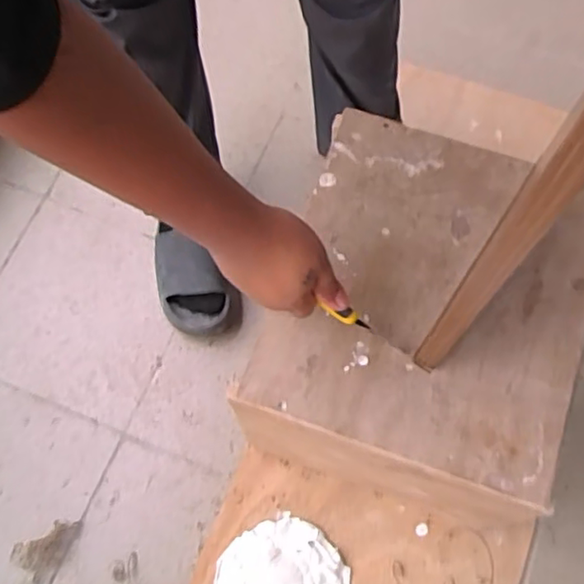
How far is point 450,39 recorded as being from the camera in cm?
112.5

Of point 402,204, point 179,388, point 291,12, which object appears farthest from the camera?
point 291,12

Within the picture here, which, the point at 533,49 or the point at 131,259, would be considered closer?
the point at 131,259

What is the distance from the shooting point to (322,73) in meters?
0.87

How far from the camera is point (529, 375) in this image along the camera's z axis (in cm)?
57.1

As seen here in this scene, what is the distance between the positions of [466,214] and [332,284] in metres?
0.19

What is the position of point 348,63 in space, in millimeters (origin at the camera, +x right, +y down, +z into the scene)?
(70, -281, 784)

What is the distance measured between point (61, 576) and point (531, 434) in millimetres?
634

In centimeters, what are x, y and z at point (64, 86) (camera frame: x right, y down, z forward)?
(-13.1, -11.8, 37.0)

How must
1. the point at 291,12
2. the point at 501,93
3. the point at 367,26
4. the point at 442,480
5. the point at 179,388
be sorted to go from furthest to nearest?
the point at 291,12 → the point at 501,93 → the point at 179,388 → the point at 367,26 → the point at 442,480

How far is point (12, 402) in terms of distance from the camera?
88.2cm

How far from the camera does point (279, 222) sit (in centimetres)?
48.5

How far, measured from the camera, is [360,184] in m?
0.66

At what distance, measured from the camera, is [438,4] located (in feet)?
3.72

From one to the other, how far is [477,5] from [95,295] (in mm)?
836

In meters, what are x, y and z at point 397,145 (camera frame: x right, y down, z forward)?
(0.115, -0.157, 0.676)

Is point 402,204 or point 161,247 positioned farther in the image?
point 161,247

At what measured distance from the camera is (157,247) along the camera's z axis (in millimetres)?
936

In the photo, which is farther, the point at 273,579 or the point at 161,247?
the point at 161,247

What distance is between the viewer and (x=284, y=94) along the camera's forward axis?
109.6 centimetres

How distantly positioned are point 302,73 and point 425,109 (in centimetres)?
22.5

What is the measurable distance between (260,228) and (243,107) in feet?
2.17

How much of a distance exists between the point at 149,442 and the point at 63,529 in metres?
0.16
